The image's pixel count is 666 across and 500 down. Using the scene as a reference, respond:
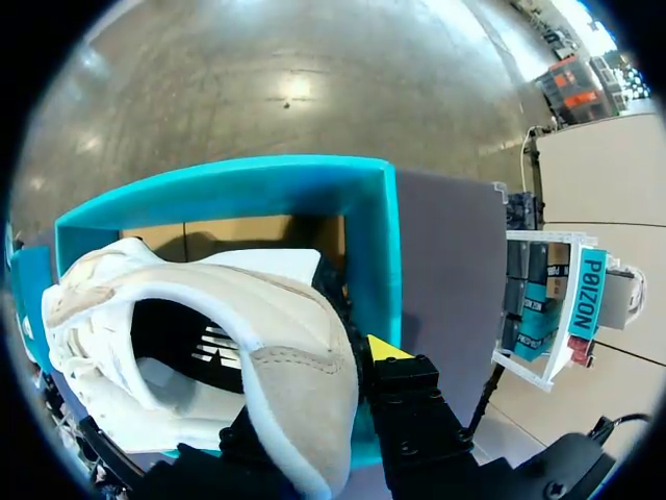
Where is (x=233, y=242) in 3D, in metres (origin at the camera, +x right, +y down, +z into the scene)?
(-0.139, -0.017, 0.242)

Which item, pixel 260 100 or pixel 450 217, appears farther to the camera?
pixel 260 100

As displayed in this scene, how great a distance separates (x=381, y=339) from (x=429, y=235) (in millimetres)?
195

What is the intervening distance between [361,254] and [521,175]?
2.02m

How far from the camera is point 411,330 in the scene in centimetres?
31.0

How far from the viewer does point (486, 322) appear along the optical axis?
34.9 centimetres

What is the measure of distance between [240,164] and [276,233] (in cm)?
14.1

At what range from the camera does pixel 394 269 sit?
0.14 meters

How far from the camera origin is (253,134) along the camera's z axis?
0.92m

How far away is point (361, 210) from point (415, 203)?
0.14 metres

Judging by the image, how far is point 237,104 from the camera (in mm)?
879

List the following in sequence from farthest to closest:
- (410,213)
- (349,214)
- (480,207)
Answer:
(480,207)
(410,213)
(349,214)

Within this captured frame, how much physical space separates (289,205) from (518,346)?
55.73 inches

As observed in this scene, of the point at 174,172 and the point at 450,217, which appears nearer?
the point at 174,172

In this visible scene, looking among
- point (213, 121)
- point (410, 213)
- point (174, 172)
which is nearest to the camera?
point (174, 172)

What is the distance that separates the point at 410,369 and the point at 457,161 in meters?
1.46

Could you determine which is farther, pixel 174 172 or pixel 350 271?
pixel 350 271

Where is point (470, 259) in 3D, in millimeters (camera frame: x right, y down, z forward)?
(206, 6, 326)

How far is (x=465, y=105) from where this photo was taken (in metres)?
1.20

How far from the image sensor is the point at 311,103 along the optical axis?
0.97 metres

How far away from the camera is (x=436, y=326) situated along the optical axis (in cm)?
32.0

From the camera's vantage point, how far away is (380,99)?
41.46 inches

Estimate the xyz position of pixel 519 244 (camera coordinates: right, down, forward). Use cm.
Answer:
(96.8, -6.7, 95.4)
